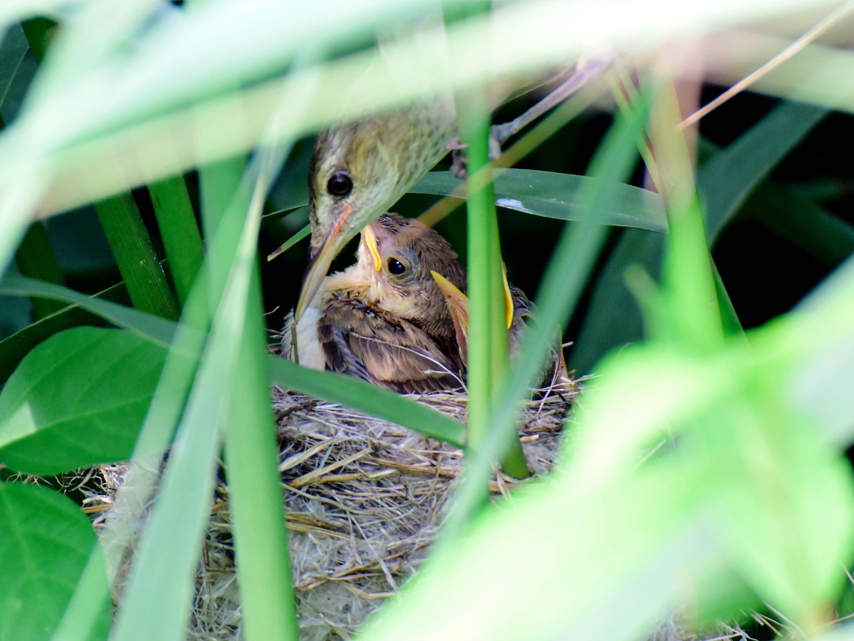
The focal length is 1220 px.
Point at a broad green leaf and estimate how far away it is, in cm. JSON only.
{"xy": [558, 196], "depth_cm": 23.8}
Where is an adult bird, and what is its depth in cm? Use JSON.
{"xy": [393, 165], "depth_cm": 25.8}
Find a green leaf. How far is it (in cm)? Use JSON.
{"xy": [718, 212], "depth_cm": 32.1}
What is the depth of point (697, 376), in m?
0.119
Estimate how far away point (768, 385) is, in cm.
12.1
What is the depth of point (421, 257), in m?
0.354
